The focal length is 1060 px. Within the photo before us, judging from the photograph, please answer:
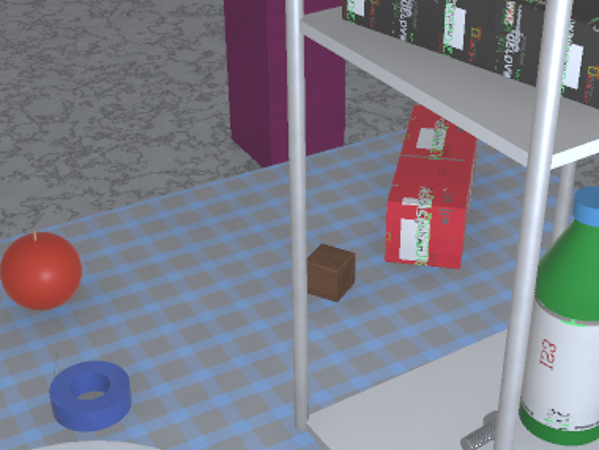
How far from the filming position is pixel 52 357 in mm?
873

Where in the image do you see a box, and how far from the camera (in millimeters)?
[503, 19], 539 millimeters

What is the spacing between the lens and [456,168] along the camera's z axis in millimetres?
1002

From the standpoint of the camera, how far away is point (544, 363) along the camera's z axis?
2.430 ft

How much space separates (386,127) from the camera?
9.167ft

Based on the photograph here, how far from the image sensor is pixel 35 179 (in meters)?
2.583

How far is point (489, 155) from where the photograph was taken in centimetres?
115.9

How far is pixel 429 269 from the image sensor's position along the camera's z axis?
3.197 feet

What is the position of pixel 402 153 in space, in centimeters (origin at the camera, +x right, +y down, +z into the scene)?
(10.0, -6.9, 102.7)

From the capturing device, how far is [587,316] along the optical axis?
705 mm

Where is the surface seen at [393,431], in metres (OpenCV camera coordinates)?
(0.070, 0.153, 0.781)
